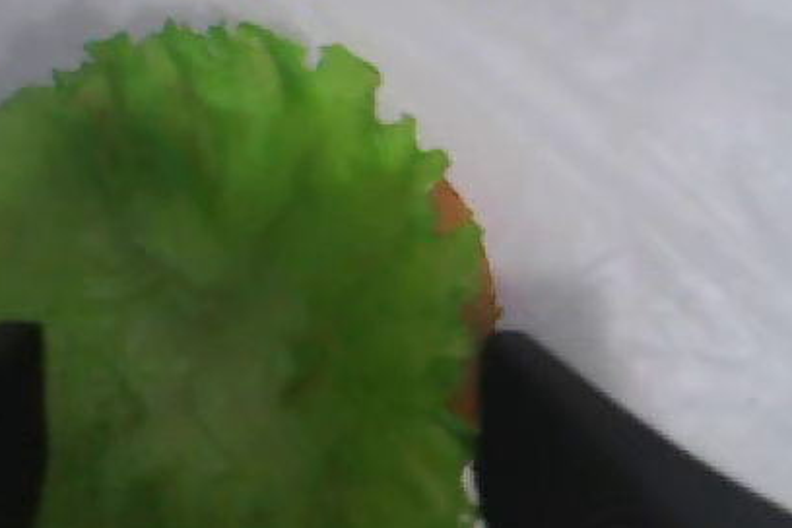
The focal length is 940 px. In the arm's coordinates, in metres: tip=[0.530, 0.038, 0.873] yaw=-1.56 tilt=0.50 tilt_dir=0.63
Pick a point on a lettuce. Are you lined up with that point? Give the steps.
Lettuce: at (202, 367)
Where the gripper would land: (304, 358)
Error right in the picture ≈ -0.015 m
Error up in the picture ≈ -0.002 m
Picture right, in the arm's axes = (cos(yaw), sin(yaw)) = (cos(-1.56), sin(-1.56)) = (0.011, -1.000)
Picture up, in the arm's axes = (-sin(yaw), cos(yaw)) = (1.000, 0.011)
Move = error right × picture right + error up × picture up = -0.015 × (0.011, -1.000) + (-0.002) × (1.000, 0.011) = (-0.002, 0.015) m
New position = tip + move = (0.530, 0.038) + (-0.002, 0.015) = (0.528, 0.053) m
Length of the move = √((-0.002)² + 0.015²) = 0.015 m
Lined up (within 0.02 m)? 0.015 < 0.02, so yes
